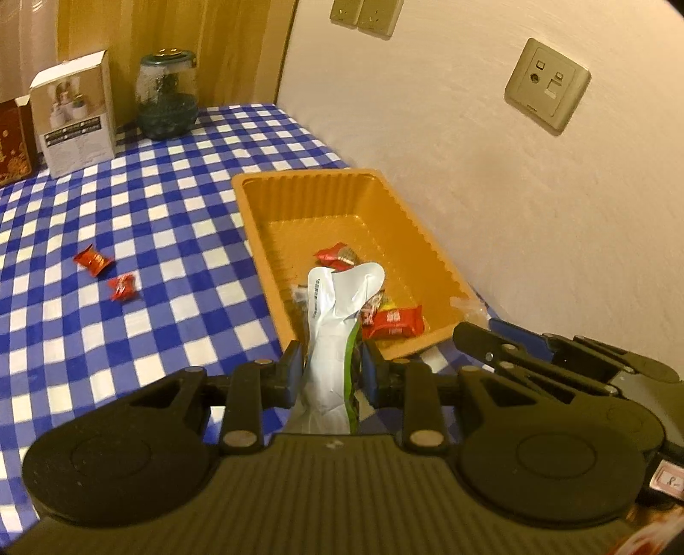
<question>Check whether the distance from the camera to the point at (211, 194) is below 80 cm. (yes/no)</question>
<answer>yes</answer>
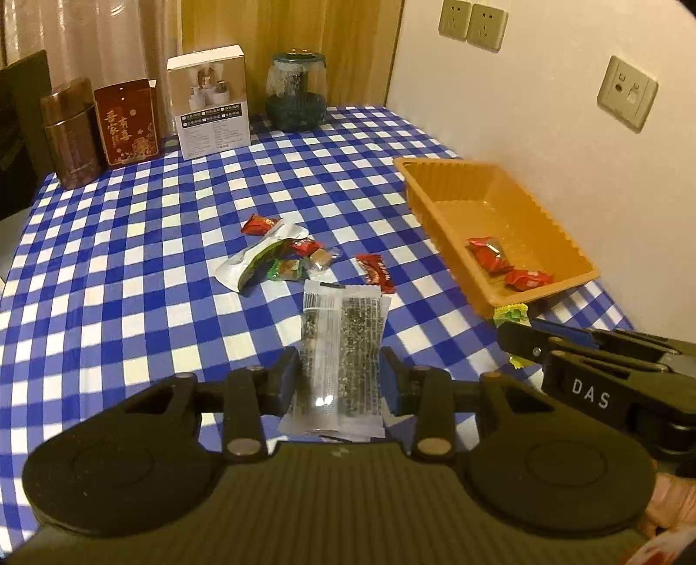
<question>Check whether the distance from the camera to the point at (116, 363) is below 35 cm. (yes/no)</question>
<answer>yes</answer>
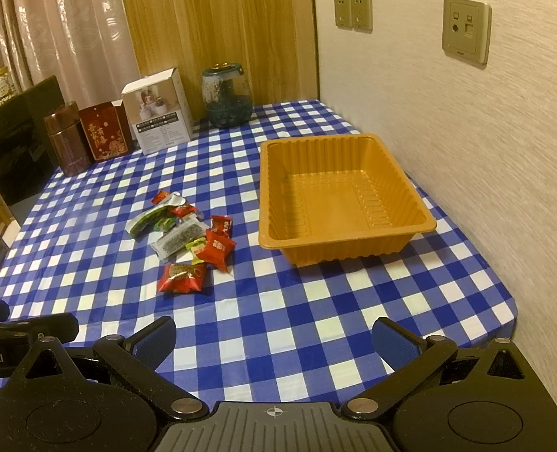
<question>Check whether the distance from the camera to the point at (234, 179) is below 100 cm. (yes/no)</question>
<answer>yes</answer>
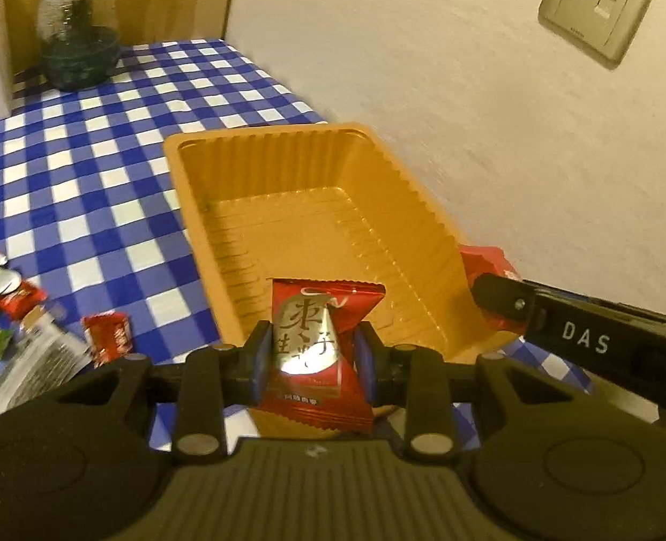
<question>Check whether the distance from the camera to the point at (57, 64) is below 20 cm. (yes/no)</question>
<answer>no</answer>
